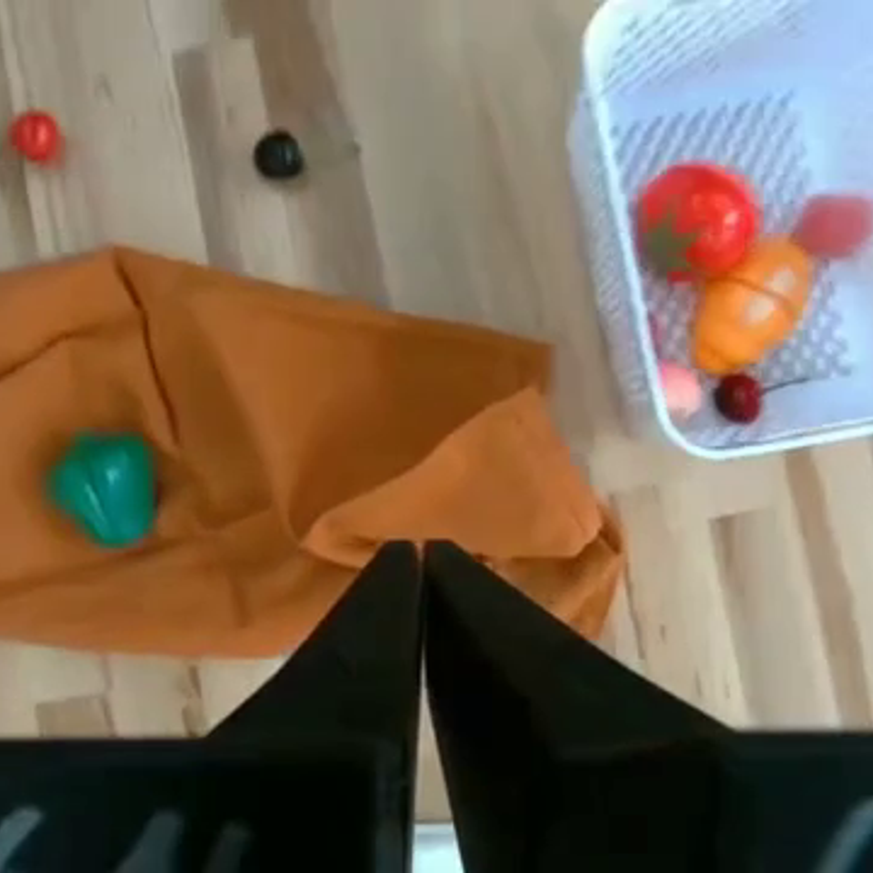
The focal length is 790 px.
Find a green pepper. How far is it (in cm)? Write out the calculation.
Location: (103, 486)
Edges: (103, 435), (103, 544)
Span in the image = 544 - 435 = 109 px
Physical span ~ 5.2 cm
Distance = focal length * physical span / span in the image = 790 * 5.2 / 109 = 37.7 cm
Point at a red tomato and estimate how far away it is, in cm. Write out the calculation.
Location: (694, 197)
Edges: (697, 163), (697, 277)
Span in the image = 277 - 163 = 114 px
Physical span ~ 5.0 cm
Distance = focal length * physical span / span in the image = 790 * 5.0 / 114 = 34.6 cm
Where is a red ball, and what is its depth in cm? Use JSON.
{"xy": [738, 391], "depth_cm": 37.3}
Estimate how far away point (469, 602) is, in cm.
8.4
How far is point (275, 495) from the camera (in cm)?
35.5
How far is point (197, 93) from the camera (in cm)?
40.9
